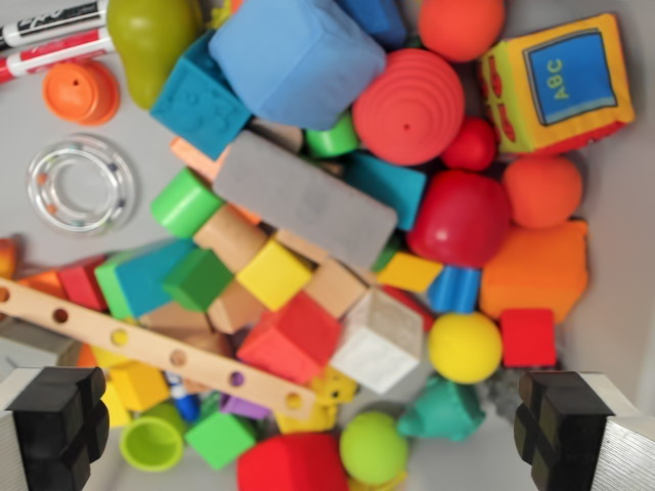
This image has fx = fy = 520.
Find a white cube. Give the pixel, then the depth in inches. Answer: [378, 341], 16.3 inches
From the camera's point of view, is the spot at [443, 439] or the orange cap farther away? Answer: the spot at [443, 439]
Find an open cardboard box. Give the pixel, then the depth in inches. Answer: not in frame
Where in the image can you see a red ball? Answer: [460, 218]
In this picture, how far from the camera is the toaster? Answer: not in frame
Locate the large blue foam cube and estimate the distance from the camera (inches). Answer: [297, 56], 12.1 inches
